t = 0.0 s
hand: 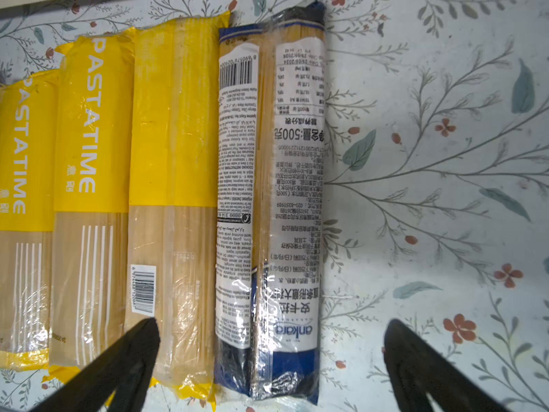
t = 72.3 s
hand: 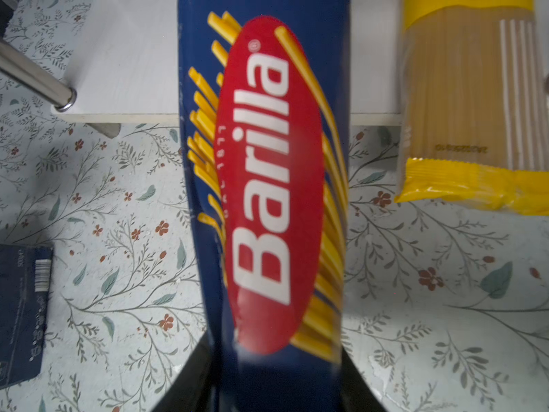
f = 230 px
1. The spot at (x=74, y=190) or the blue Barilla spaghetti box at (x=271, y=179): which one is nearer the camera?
blue Barilla spaghetti box at (x=271, y=179)
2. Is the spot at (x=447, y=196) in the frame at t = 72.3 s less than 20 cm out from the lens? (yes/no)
Yes
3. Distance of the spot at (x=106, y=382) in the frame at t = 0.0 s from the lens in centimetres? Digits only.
6.7
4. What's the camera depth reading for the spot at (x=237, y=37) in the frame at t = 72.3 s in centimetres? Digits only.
6.4
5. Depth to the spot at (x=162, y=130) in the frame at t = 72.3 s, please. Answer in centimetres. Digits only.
30.5
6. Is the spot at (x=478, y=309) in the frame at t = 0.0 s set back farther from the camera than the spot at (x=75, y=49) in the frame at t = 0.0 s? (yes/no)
No
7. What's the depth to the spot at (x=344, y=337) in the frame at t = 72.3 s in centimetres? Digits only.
20.7
